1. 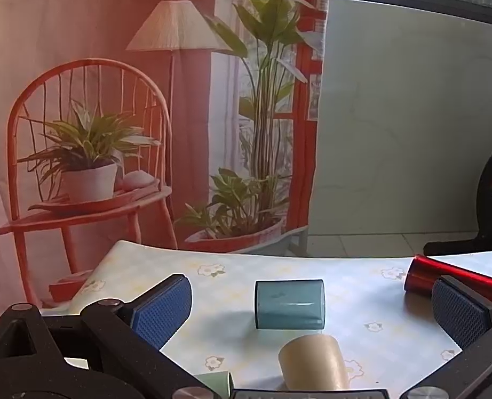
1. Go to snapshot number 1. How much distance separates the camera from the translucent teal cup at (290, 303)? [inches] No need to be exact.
20 inches
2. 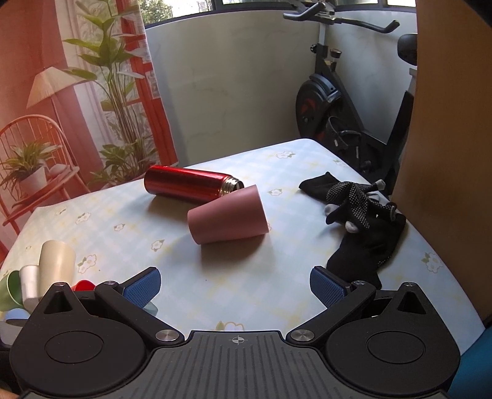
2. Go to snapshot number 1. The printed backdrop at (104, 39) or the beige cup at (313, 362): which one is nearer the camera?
The beige cup
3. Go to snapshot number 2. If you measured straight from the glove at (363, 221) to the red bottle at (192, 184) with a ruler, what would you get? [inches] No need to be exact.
12 inches
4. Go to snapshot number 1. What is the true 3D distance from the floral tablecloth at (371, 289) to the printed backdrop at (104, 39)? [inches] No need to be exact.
32 inches
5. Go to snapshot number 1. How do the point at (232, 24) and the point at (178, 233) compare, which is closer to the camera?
The point at (232, 24)
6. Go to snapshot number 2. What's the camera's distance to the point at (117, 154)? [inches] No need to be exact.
40 inches
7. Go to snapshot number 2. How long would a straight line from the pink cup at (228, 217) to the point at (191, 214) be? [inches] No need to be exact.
2 inches
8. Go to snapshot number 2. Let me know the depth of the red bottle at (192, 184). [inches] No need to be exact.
16 inches
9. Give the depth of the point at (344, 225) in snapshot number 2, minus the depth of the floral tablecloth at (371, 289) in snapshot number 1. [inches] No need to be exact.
-9 inches
